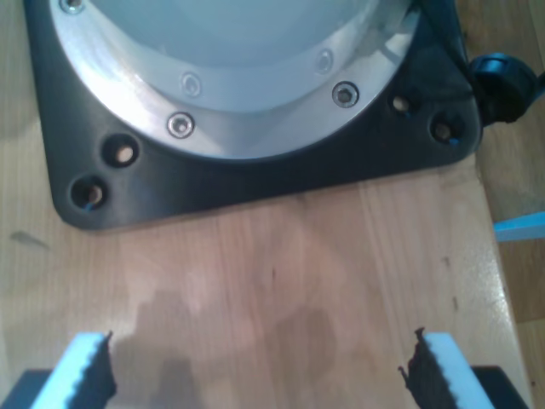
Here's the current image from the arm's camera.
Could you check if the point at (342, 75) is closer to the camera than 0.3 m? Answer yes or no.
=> Yes.
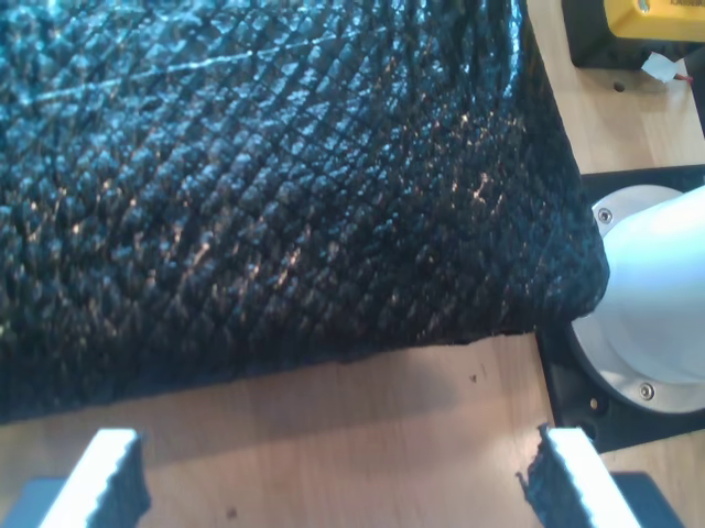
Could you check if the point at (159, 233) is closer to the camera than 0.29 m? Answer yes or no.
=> Yes.
